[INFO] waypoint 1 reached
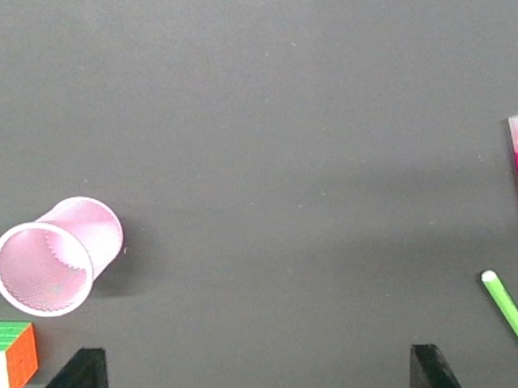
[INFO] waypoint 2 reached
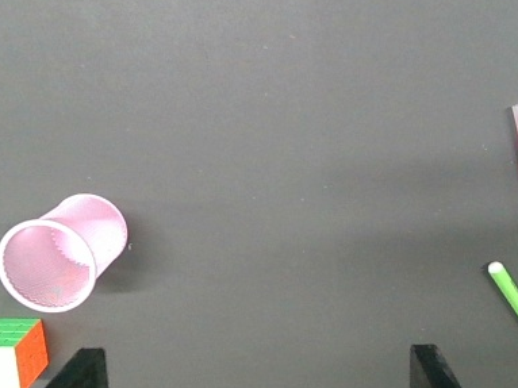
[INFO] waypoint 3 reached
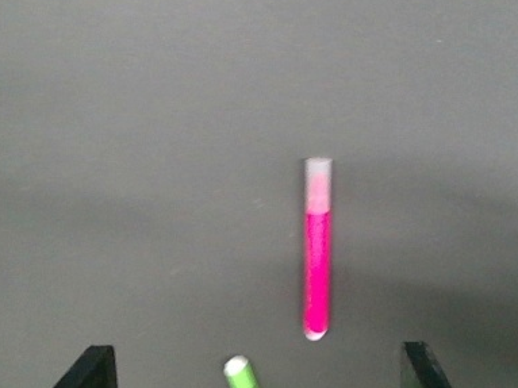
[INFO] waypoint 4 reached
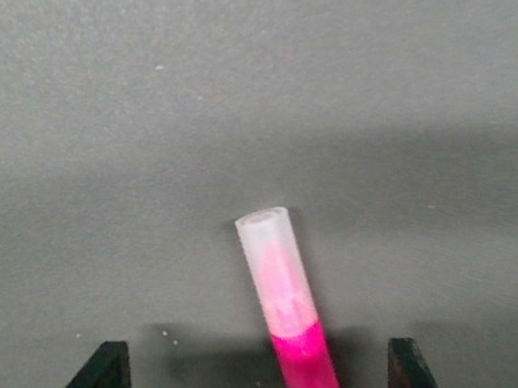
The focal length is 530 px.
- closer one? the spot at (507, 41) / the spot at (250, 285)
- The spot at (507, 41)
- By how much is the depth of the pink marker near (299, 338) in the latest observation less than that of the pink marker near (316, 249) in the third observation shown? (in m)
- 0.203 m
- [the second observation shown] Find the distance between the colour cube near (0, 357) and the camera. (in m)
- 0.562 m
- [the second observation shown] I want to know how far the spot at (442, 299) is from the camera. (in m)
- 0.554 m
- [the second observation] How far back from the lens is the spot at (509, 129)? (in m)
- 0.498 m
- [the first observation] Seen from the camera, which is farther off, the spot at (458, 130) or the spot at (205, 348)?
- The spot at (205, 348)
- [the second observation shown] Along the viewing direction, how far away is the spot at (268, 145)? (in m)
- 0.529 m
